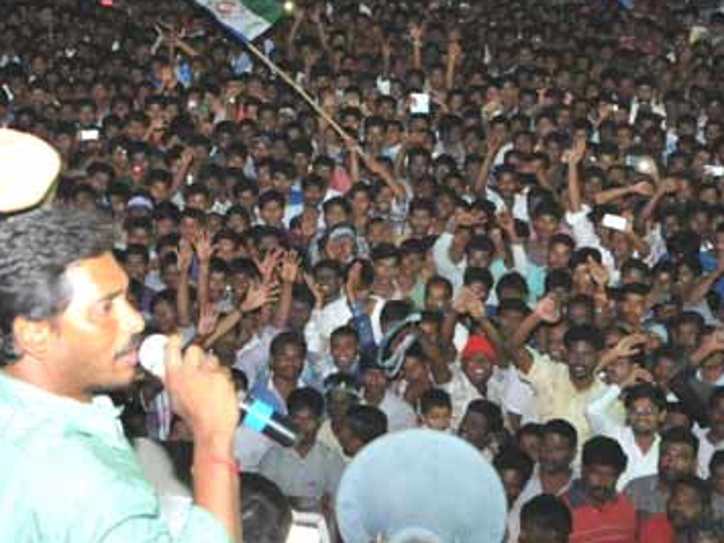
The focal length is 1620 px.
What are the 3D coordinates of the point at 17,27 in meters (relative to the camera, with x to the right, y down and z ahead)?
(-2.24, -1.59, 10.36)

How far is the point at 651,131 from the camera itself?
8.31 m

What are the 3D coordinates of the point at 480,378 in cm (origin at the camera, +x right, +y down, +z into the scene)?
(42, 38, 586)

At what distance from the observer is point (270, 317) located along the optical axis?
6.44m

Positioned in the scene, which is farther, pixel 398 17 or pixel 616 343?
pixel 398 17

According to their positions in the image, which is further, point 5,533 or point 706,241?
point 706,241

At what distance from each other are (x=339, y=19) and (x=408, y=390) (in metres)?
5.64

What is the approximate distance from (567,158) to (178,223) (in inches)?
77.0

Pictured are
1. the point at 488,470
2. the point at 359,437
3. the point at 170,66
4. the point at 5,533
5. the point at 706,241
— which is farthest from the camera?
the point at 170,66

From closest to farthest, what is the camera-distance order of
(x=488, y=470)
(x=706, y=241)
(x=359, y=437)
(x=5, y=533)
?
1. (x=5, y=533)
2. (x=488, y=470)
3. (x=359, y=437)
4. (x=706, y=241)

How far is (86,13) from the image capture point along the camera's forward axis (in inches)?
429

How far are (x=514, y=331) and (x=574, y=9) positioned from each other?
566cm

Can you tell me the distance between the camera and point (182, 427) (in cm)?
520

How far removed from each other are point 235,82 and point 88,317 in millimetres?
7403

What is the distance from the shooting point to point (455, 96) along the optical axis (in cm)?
892

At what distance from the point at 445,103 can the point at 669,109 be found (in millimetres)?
1217

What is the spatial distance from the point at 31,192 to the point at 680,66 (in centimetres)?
791

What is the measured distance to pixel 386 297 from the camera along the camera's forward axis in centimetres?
652

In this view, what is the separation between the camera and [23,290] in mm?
1940

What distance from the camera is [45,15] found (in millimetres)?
10729

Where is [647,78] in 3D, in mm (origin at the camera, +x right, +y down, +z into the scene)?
(1663, -1130, 9605)

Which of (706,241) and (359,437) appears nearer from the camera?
(359,437)

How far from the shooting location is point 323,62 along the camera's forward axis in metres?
9.81
